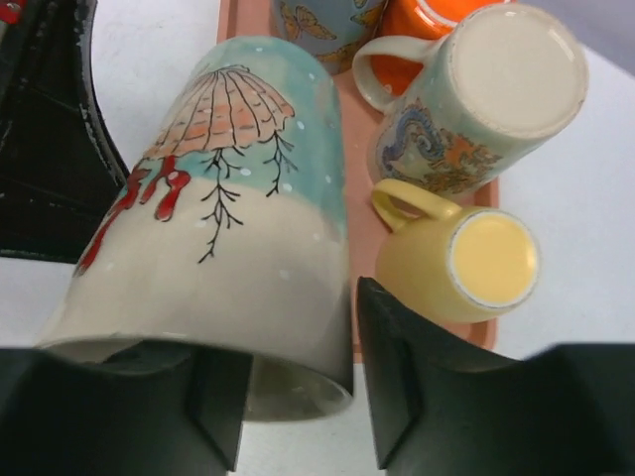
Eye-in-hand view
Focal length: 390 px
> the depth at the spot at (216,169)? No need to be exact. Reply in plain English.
In camera coordinates, the spot at (216,169) has a depth of 0.11 m.
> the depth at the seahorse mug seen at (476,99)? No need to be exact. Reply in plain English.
In camera coordinates, the seahorse mug seen at (476,99) has a depth of 0.19 m.
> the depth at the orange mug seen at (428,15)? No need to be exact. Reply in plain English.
In camera coordinates, the orange mug seen at (428,15) has a depth of 0.25 m.
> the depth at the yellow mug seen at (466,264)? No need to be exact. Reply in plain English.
In camera coordinates, the yellow mug seen at (466,264) has a depth of 0.21 m.
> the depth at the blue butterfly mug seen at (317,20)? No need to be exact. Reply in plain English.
In camera coordinates, the blue butterfly mug seen at (317,20) has a depth of 0.26 m.
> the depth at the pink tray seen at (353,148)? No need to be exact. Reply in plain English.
In camera coordinates, the pink tray seen at (353,148) has a depth of 0.32 m.
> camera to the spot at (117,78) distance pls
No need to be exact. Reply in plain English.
The picture puts the spot at (117,78) at a depth of 0.32 m.
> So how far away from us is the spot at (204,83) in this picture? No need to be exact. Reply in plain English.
The depth at the spot at (204,83) is 0.14 m.
